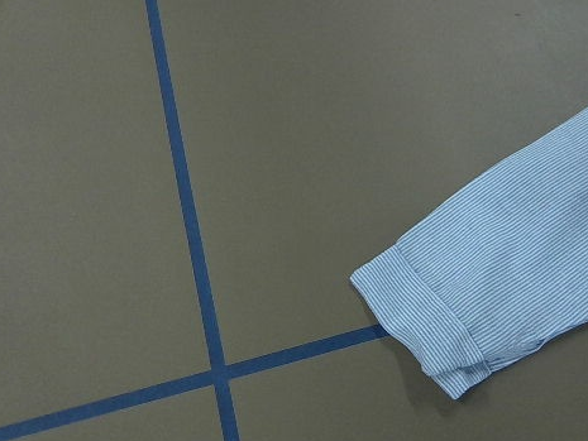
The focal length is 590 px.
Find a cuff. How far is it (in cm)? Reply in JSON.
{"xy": [410, 312], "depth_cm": 41.7}
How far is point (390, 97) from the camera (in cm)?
49.3
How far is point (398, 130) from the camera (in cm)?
48.1
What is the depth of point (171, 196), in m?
0.458
